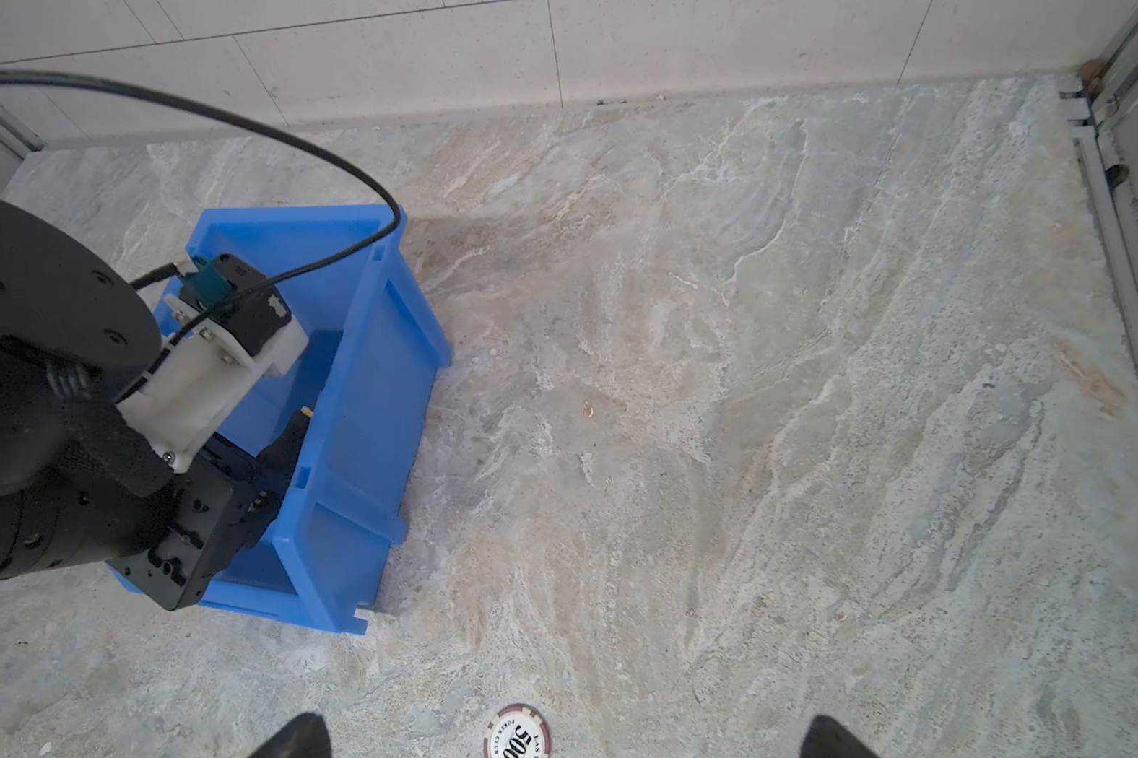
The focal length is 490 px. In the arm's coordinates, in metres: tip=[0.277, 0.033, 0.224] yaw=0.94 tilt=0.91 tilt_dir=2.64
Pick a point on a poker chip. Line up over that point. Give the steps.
Poker chip: pixel (518, 732)
Where the gripper would land: (626, 701)
Error right in the image ≈ -0.064 m
Error up in the image ≈ -0.016 m
Image right, in the arm's axes = (cos(yaw), sin(yaw)) = (cos(0.94), sin(0.94)) = (0.590, 0.808)
Image up, in the arm's axes = (-sin(yaw), cos(yaw)) = (-0.808, 0.590)
Move = error right * image right + error up * image up = -0.064 * (0.590, 0.808) + (-0.016) * (-0.808, 0.590) = (-0.025, -0.061) m
Goal = tip + move = (0.277, 0.033) + (-0.025, -0.061) = (0.252, -0.028) m
Distance to move = sqrt((-0.025)^2 + (-0.061)^2) = 0.066 m
Already lined up (within 0.02 m)? 0.066 >= 0.02, so no
